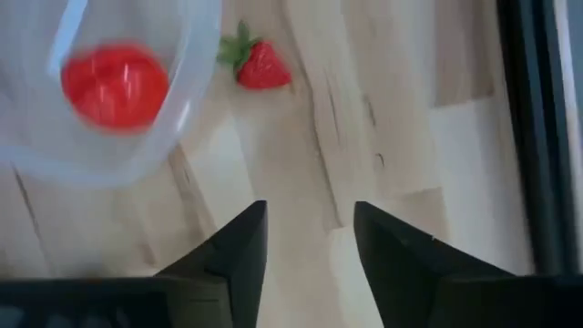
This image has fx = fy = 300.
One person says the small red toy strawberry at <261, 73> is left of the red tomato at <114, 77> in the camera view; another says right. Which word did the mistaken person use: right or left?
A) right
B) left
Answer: B)
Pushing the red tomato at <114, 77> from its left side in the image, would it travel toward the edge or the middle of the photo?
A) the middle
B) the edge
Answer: A)
